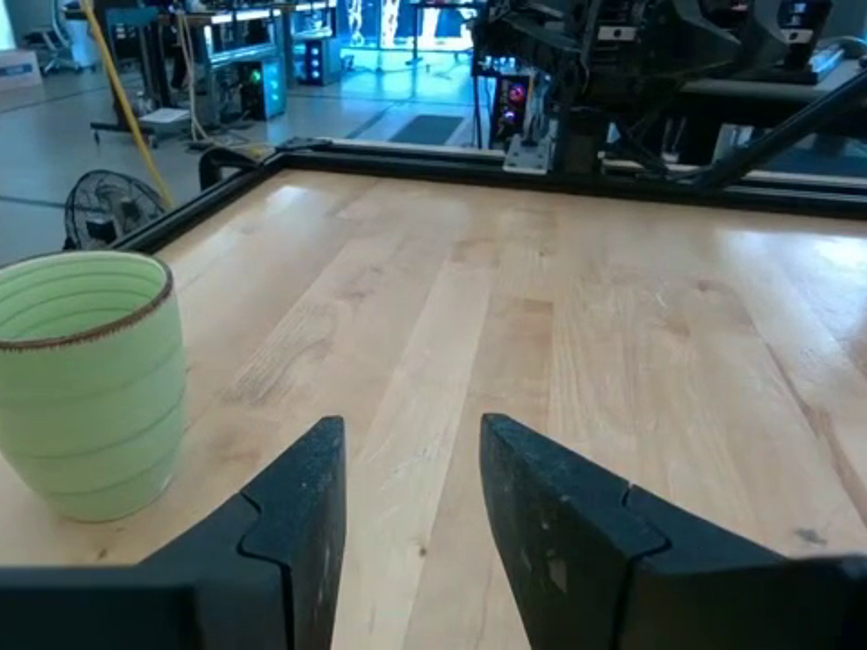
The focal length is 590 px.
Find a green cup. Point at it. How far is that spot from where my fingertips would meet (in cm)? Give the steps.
Where the fingertips would meet: at (409, 433), depth: about 11.0 cm
Green cup: at (107, 443), depth: about 23.5 cm
Ahead = object depth - fingertip depth = 23.5 - 11.0 = 12.5 cm
Right of the fingertips: about -11.0 cm
Down from the fingertips: about 2.6 cm
Distance = sqrt(ahead^2 + right^2 + down^2) = sqrt(12.5^2 + (-11.0)^2 + 2.6^2) = 16.9 cm
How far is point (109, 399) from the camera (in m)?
0.225
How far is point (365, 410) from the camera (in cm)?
33.7
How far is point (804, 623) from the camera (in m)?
0.039
